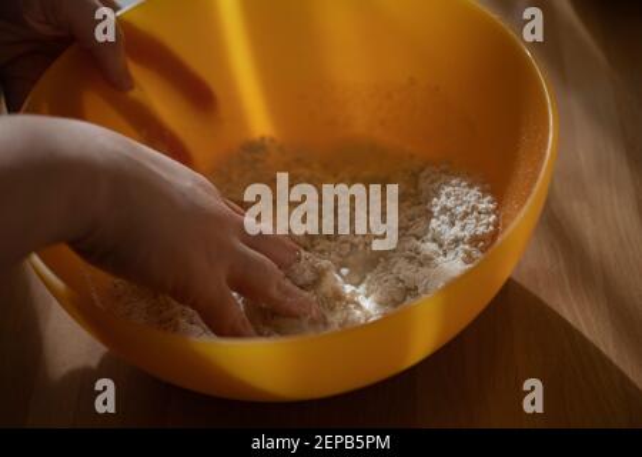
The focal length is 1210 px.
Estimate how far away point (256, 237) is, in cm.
63.8
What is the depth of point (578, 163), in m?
0.742
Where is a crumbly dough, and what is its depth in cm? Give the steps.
Location: (350, 259)
Edge pixels: (104, 302), (495, 204)
Size in pixels = sqrt((495 - 104)^2 + (302 - 204)^2) = 403 px
Physical size: about 23.0 cm
Depth = focal length * physical size / size in pixels = 1210 * 23.0 / 403 = 69.1 cm
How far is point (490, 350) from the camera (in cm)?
65.2
